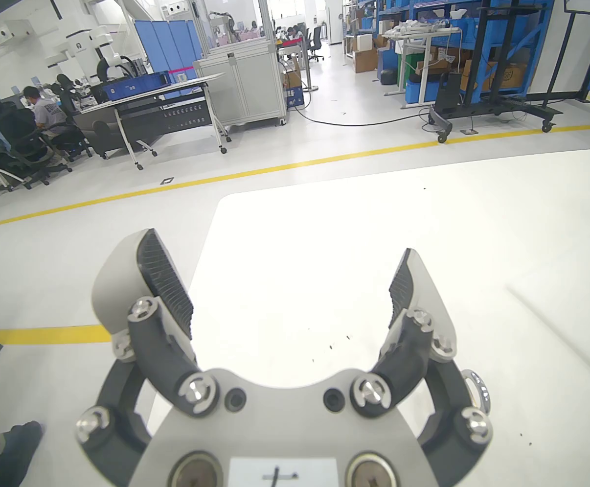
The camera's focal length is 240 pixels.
distant one of pixel (94, 73), pixel (287, 183):
pixel (94, 73)
nearest to cam (pixel (68, 17)|pixel (417, 10)):
pixel (417, 10)
camera depth of pixel (402, 3) (m):
3.15
pixel (96, 49) z distance from camera (m):
2.41
lens-to-pixel (219, 77) distance (m):
2.56
distance from pixel (402, 3) to pixel (287, 183) (m):
3.68
real distance pixel (417, 10) to pixel (94, 73) (m):
4.08
Euclidean distance pixel (219, 77) to pixel (68, 17) (m):
4.24
